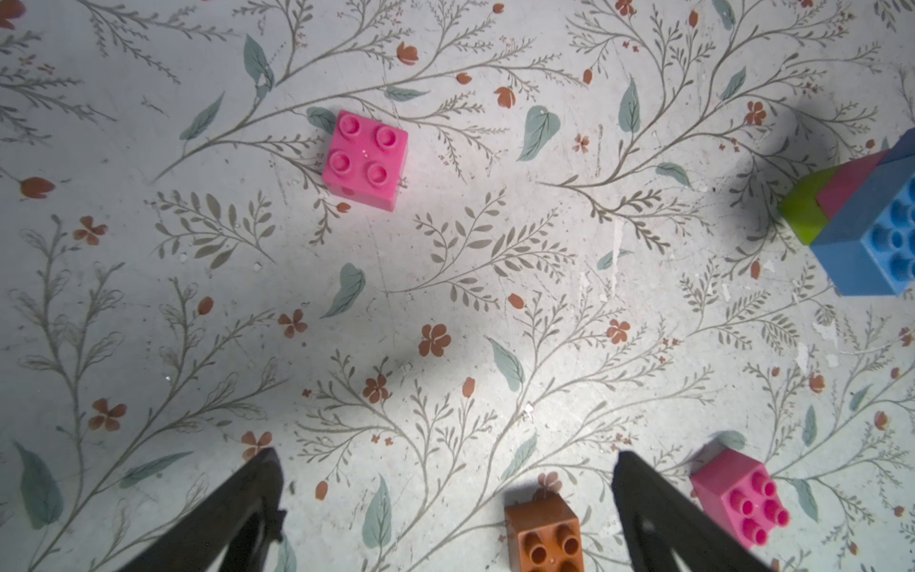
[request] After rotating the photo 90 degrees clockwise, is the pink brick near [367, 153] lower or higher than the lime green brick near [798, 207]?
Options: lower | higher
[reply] higher
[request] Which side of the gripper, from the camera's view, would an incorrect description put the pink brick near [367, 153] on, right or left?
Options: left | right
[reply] right
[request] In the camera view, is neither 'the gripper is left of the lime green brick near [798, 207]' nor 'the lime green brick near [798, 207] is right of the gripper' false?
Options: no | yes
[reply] yes
